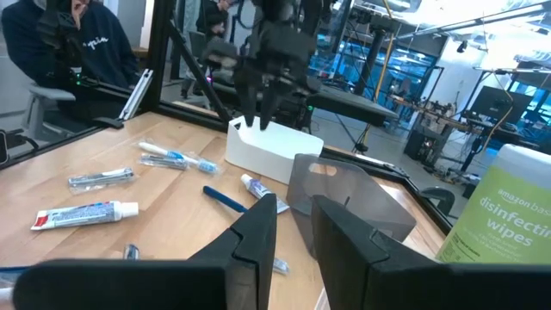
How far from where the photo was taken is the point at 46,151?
0.431 meters

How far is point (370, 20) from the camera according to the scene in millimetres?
1266

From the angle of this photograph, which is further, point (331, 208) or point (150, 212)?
point (150, 212)

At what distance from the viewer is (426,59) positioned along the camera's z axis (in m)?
4.425

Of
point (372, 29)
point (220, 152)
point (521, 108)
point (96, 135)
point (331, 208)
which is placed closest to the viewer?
point (331, 208)

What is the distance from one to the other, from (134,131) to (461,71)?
16.962 feet

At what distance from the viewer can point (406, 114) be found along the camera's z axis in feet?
15.290

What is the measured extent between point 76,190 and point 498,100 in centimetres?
500.3

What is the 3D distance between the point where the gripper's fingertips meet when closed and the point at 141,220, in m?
0.305

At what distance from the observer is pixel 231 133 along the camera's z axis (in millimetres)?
567

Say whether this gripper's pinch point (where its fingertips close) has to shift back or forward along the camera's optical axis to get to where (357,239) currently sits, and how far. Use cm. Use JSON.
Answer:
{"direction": "back", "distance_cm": 4.0}

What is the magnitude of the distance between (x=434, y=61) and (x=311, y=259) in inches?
198.38

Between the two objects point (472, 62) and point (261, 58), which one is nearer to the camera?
point (261, 58)

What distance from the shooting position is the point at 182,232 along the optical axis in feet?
1.156

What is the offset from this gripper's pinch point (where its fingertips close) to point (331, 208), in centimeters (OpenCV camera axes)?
(0.8, -0.2, -1.9)

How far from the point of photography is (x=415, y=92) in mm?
4564

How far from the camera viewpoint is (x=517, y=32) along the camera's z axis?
4043 mm

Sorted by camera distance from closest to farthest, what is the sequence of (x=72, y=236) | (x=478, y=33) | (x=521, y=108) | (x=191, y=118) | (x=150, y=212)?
(x=72, y=236) < (x=150, y=212) < (x=191, y=118) < (x=521, y=108) < (x=478, y=33)

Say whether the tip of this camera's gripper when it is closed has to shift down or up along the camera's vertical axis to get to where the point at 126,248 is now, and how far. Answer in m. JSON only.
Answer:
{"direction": "down", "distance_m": 0.082}

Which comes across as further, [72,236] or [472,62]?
[472,62]

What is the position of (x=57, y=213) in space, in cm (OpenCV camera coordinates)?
(-24.3, 6.4, 31.3)

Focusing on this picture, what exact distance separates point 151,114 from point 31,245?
0.499 meters

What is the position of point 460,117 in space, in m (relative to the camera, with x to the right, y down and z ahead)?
(2.864, -0.596, 4.244)

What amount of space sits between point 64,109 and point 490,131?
4761 millimetres

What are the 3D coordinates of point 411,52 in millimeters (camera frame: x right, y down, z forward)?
(2196, -1645, 4416)

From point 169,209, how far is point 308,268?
204 mm

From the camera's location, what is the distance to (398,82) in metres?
4.561
